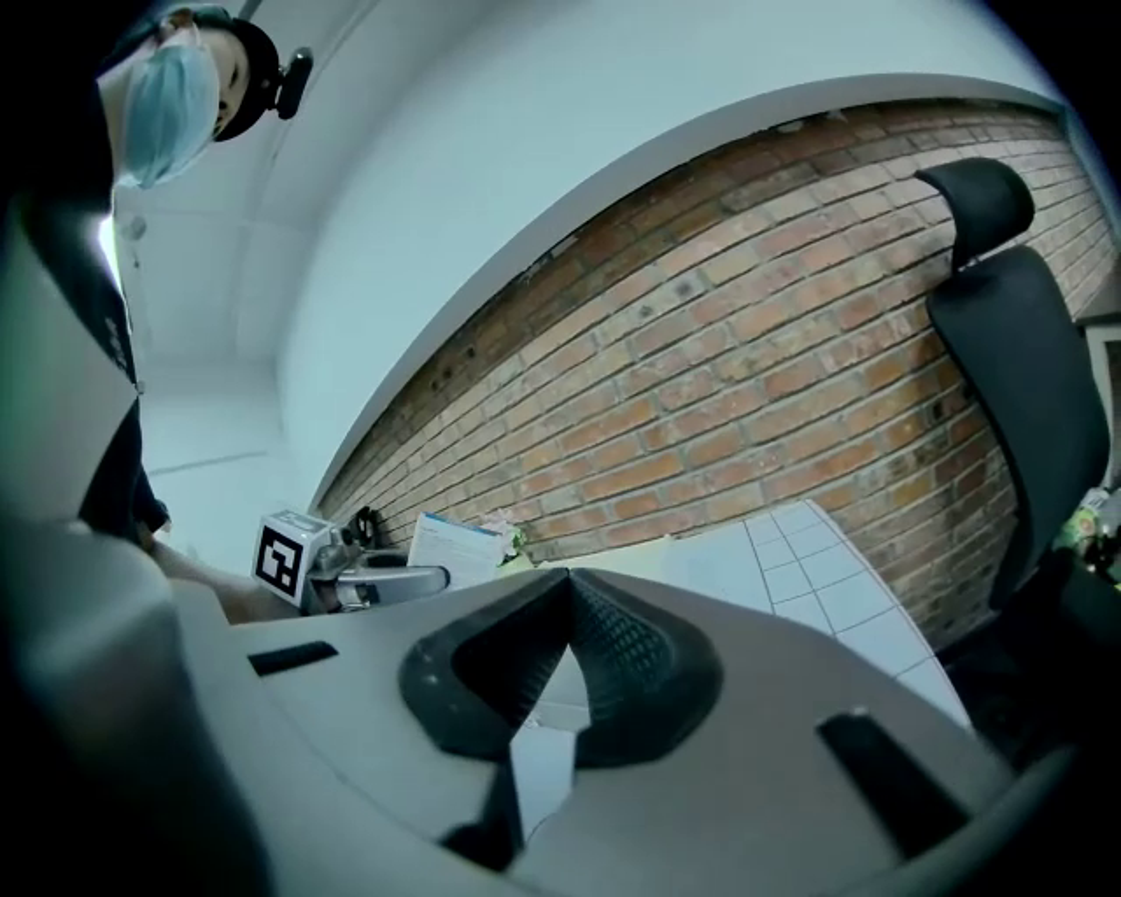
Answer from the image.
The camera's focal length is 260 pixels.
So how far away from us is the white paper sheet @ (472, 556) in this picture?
about 9.7 in
